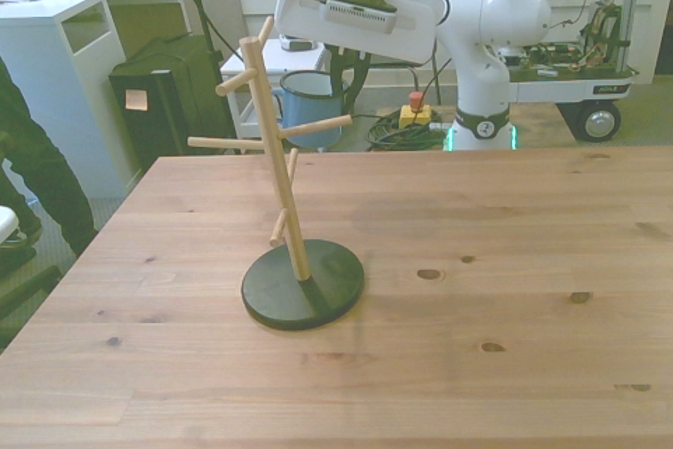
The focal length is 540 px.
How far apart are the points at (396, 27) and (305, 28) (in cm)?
11.2
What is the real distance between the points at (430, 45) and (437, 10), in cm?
4.3
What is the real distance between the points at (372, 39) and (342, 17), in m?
0.046
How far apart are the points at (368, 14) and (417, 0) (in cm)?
6.2
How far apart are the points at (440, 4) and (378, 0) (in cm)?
7.8
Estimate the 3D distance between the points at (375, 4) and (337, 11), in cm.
4.7
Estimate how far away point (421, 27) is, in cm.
66.8
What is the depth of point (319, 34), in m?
0.672
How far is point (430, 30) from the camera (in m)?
0.670
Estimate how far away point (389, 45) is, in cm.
67.9
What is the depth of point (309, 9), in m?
0.655
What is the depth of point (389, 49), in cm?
68.2
